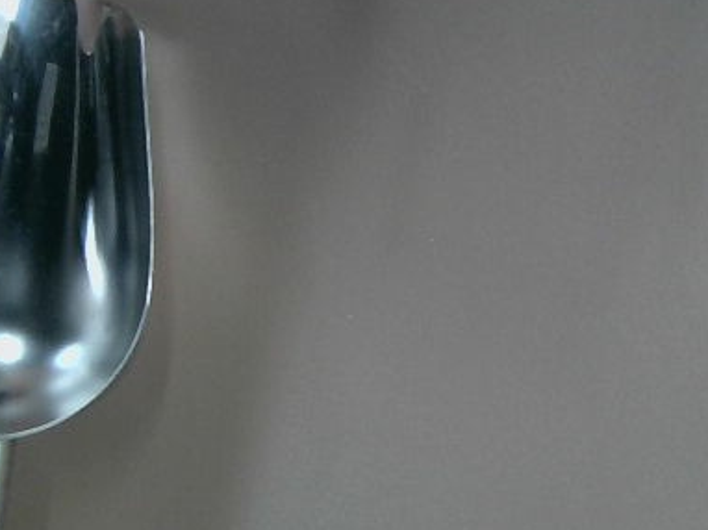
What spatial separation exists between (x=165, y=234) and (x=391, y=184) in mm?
81

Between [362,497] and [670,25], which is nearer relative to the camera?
[670,25]

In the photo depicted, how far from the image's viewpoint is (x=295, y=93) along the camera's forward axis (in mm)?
300

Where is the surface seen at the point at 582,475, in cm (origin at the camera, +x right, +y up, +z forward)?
(8.3, -7.6, 30.2)

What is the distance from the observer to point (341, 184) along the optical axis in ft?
0.987

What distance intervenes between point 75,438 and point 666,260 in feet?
0.723

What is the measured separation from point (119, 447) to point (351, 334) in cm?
9.4

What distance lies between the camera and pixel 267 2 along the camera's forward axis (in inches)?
11.73

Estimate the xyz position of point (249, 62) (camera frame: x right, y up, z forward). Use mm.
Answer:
(-35, 69, 300)

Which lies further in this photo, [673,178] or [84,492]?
[84,492]

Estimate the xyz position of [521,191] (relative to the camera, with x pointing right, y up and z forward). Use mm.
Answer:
(58, 26, 296)

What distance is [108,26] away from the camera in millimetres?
291

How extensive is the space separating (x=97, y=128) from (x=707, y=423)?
23.3 cm

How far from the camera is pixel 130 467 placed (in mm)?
315

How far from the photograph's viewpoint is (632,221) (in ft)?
0.962

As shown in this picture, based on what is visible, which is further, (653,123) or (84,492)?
(84,492)

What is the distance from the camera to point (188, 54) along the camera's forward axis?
302 millimetres

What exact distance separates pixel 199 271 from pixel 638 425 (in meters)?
0.166

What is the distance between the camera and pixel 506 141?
0.295m

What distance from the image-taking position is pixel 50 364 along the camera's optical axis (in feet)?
0.944

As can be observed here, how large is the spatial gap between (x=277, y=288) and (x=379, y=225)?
0.042 metres
